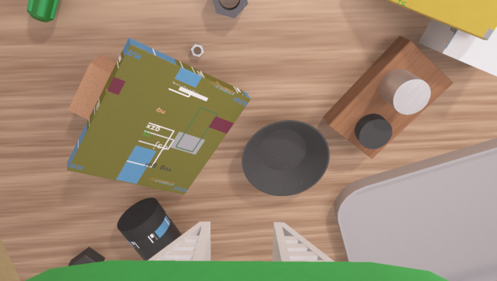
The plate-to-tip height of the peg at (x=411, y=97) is 29mm.
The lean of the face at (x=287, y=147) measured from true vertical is 90 deg.
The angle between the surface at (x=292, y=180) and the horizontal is 48 deg.
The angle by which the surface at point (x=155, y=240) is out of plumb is 63 deg.
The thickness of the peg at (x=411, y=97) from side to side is 30mm.
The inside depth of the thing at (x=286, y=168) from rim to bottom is 19mm.
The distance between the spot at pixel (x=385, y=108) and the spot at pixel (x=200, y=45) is 170mm.
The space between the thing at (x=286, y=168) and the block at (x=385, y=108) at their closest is 9mm.
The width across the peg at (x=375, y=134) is 30mm.
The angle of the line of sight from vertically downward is 28 deg.
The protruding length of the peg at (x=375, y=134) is 12mm.
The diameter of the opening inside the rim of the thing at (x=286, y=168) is 80mm.
